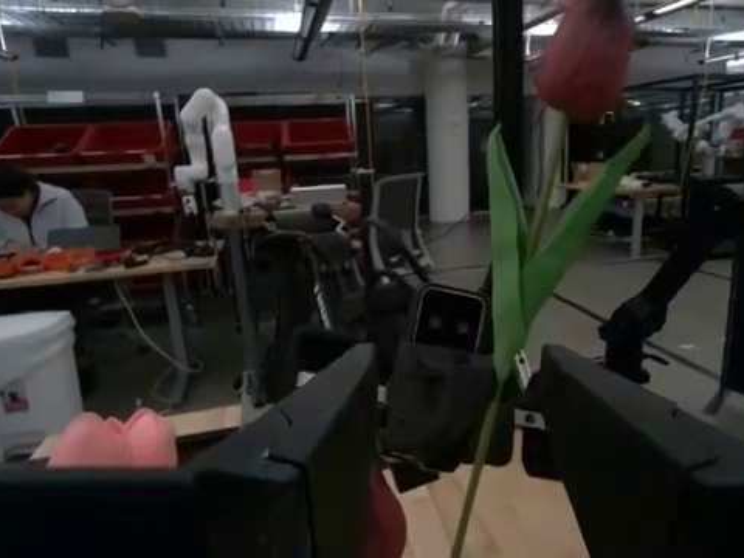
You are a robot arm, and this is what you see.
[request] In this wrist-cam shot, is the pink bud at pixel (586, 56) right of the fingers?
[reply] Yes
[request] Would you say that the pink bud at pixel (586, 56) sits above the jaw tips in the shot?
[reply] Yes
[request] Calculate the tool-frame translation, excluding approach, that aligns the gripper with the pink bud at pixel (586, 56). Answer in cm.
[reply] 5.2 right, then 7.2 up
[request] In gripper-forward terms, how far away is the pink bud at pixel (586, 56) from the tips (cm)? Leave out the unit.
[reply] 10.9
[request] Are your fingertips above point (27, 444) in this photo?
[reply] Yes
